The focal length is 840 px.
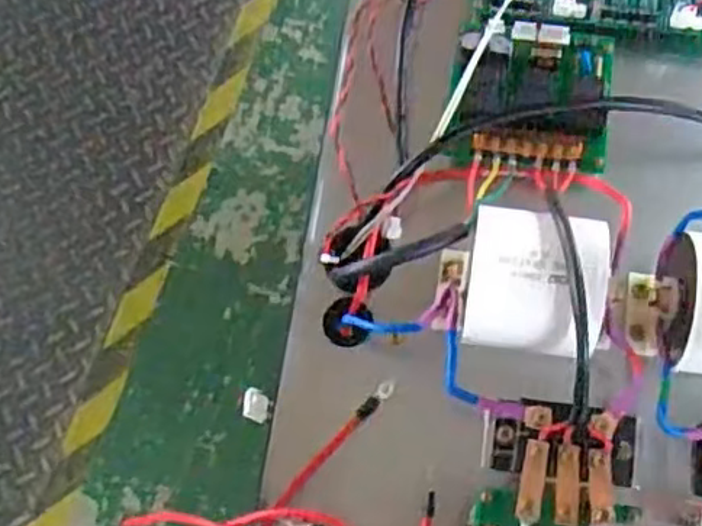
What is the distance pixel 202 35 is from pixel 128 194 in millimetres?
284

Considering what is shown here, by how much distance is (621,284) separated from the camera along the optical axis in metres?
0.509

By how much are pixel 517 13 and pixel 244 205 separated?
0.788 meters

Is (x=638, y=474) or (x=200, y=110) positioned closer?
(x=638, y=474)

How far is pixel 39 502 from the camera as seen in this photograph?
1167 mm

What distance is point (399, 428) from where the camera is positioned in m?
0.584

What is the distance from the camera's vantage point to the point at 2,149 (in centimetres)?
132.2

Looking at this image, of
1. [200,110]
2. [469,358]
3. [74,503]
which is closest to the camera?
[469,358]

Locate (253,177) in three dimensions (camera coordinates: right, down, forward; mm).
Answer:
(-146, -129, 1283)

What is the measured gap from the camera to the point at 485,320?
1.463 feet

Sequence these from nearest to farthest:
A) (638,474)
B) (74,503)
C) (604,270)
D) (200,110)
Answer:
(604,270), (638,474), (74,503), (200,110)

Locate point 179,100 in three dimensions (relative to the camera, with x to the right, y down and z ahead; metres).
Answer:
(-0.262, -0.250, 1.320)

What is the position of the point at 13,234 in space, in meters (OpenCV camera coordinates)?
(-0.490, -0.043, 1.284)

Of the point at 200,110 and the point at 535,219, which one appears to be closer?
the point at 535,219

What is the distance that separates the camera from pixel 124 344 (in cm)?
122.2

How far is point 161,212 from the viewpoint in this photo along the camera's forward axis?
126.8 centimetres

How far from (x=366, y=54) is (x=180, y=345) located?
0.756 m

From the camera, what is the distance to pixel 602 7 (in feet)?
1.730

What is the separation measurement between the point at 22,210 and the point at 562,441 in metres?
1.048

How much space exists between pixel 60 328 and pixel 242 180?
13.05 inches

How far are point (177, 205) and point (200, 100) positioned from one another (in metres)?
0.172

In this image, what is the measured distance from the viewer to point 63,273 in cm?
124.9

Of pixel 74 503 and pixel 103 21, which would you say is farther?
pixel 103 21
